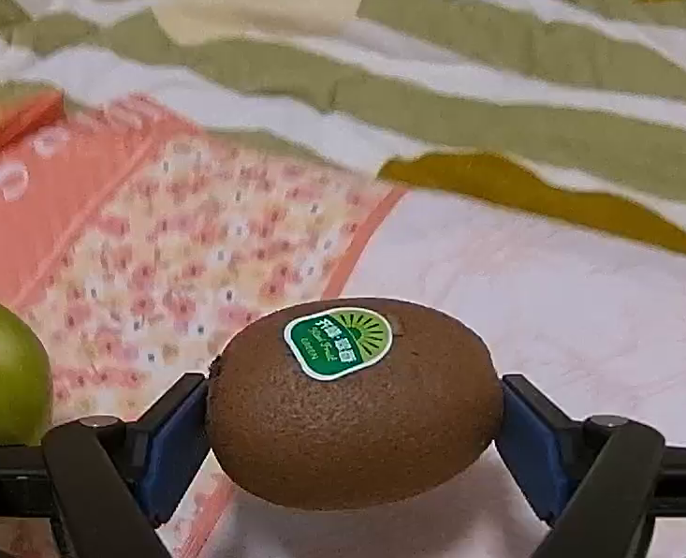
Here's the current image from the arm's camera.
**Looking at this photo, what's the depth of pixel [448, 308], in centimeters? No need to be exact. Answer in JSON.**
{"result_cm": 23}

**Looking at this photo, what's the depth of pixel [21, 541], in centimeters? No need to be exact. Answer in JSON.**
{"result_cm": 18}

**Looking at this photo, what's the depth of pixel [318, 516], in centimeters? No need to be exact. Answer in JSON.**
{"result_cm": 19}

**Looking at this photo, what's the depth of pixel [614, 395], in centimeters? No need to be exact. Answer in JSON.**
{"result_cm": 20}

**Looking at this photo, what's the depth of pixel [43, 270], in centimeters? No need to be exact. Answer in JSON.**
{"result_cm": 25}

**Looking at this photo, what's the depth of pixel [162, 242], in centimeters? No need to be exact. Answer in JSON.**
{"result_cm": 26}

